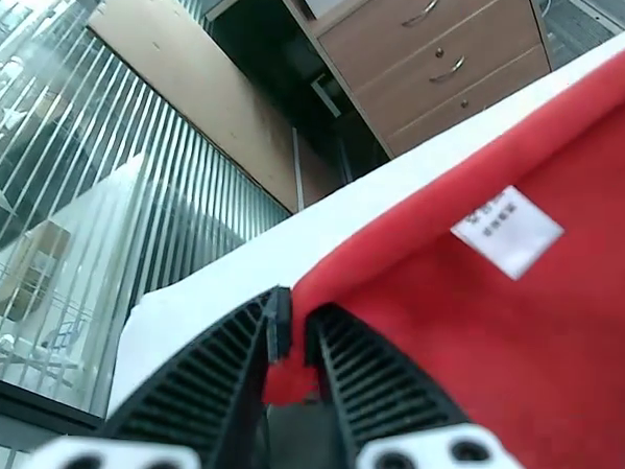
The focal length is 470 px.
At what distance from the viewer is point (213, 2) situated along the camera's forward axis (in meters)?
1.71

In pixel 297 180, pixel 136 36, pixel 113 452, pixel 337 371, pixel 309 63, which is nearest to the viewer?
pixel 113 452

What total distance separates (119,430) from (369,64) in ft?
4.59

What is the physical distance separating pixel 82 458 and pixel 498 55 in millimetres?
1532

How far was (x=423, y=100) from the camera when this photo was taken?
4.753ft

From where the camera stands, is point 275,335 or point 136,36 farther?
point 136,36

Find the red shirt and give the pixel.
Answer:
(506, 329)

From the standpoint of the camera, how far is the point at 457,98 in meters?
1.45

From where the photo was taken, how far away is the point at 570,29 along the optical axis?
5.538 feet

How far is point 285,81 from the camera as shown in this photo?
6.460 feet

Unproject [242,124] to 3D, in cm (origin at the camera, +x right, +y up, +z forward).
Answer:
(-21.9, 34.3, 147.9)

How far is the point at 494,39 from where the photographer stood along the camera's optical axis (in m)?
1.35

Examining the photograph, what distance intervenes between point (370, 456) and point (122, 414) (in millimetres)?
44

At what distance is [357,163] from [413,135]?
1.889 feet

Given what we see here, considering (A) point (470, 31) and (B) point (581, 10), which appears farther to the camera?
(B) point (581, 10)

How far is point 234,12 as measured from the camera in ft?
5.82

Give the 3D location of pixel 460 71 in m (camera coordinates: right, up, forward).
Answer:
(0.440, 0.484, 1.401)

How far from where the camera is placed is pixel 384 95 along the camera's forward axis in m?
1.43
